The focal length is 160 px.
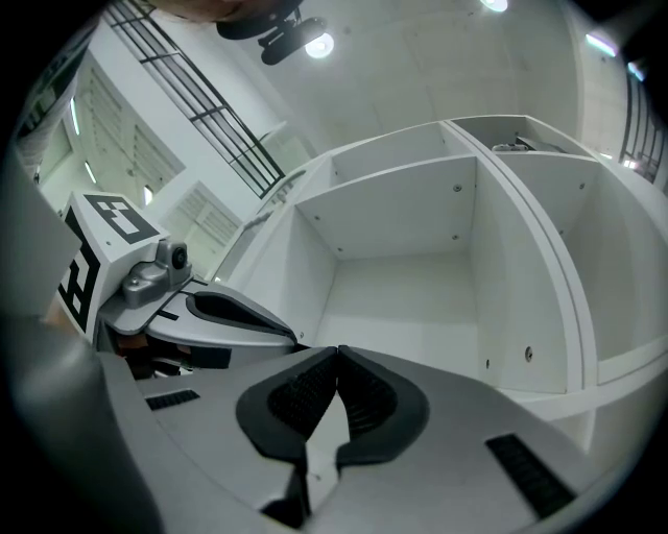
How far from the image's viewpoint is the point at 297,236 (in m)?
0.38

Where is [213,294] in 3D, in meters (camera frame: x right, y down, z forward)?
(-0.111, 0.025, 0.120)

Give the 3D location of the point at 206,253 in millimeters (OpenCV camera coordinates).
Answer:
(-2964, -303, 2976)

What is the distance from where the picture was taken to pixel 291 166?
318.6cm

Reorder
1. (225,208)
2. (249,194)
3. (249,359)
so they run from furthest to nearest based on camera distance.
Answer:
1. (249,194)
2. (225,208)
3. (249,359)

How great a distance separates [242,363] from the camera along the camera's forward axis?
0.09 metres

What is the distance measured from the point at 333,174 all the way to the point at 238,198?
6.050ft

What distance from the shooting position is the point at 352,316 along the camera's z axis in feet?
1.31

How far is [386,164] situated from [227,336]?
641mm

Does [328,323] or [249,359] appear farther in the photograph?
[328,323]

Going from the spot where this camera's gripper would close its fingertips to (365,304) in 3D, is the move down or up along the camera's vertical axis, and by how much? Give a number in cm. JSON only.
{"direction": "down", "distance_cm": 4.3}

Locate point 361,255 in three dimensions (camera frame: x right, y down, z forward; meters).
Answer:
(0.077, -0.038, 0.480)

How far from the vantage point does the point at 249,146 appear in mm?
2200

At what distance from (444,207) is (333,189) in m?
0.23

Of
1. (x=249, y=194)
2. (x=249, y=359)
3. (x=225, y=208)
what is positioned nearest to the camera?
(x=249, y=359)

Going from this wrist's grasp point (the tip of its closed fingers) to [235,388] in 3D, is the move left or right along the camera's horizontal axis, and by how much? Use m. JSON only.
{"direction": "left", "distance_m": 0.032}

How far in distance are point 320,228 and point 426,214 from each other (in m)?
0.27

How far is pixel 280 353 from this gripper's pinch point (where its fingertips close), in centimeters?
3.8

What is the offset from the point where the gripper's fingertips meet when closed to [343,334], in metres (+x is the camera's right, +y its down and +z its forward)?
(0.025, 0.117, 0.275)

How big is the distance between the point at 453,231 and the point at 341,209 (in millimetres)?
263

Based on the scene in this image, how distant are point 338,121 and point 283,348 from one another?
3931mm

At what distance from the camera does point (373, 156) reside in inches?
19.42

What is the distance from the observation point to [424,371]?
0.06 metres

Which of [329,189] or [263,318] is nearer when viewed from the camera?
[263,318]

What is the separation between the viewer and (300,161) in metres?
3.33

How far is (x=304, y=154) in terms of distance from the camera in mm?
3310

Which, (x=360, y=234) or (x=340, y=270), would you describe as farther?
(x=340, y=270)
